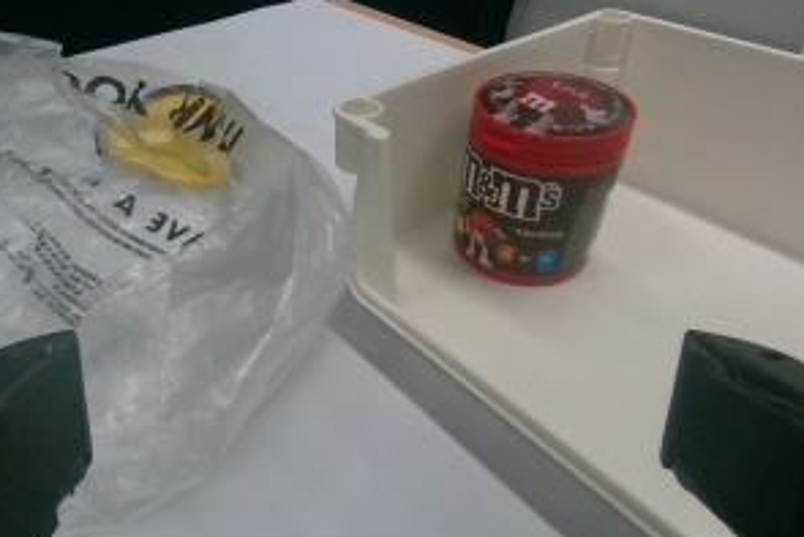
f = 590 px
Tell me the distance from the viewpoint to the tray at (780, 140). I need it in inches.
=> 10.6 in
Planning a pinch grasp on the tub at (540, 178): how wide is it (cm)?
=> 6.0 cm
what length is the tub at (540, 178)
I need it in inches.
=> 3.5 in
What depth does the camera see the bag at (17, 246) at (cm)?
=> 28.5 cm
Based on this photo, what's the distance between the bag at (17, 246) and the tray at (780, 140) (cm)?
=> 36.0 cm
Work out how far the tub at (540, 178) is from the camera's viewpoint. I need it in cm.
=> 23.0 cm
